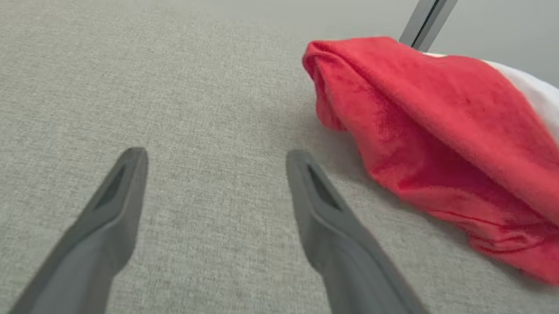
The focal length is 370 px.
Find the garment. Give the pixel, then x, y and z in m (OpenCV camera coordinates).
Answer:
(487,153), at (0.100, -0.002, 0.191)

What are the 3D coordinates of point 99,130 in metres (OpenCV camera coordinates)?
(-0.106, -0.016, 0.207)

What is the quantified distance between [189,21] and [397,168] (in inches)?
9.97

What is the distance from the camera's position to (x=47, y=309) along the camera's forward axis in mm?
59

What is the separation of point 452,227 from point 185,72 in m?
0.20

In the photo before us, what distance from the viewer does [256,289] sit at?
168 mm

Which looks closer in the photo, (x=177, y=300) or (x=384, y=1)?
(x=177, y=300)

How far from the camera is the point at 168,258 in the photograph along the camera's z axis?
0.17 m

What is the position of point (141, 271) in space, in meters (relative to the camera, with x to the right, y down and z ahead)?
(-0.060, 0.050, 0.158)

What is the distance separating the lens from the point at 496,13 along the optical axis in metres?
0.74

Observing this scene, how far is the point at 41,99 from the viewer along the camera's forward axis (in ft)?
0.70

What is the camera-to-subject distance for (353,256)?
74 mm

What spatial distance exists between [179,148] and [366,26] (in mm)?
645

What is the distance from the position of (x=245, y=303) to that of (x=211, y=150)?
0.09m

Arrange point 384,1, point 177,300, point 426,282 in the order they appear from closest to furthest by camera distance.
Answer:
point 177,300 → point 426,282 → point 384,1

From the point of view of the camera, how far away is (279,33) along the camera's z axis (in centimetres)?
38.8

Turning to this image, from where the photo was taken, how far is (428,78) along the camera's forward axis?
0.20 meters

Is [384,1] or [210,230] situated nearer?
[210,230]
